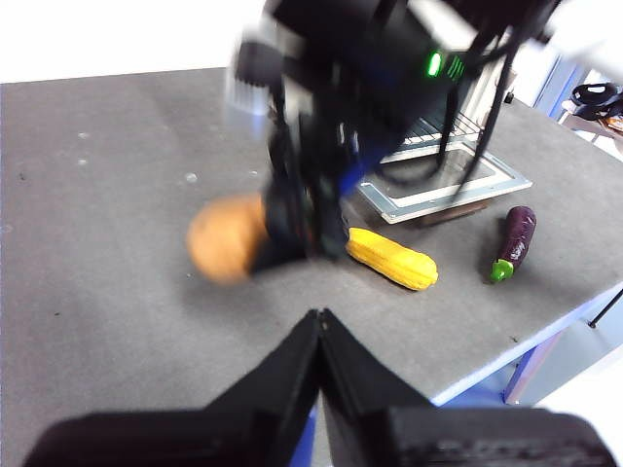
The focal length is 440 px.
sensor-to-spot at pixel (368,207) distance (cm) = 66
nearer to lens (the spot at pixel (579,260) / the spot at pixel (30,441)) = spot at pixel (30,441)
camera range to the spot at pixel (321,275) (cm) = 55
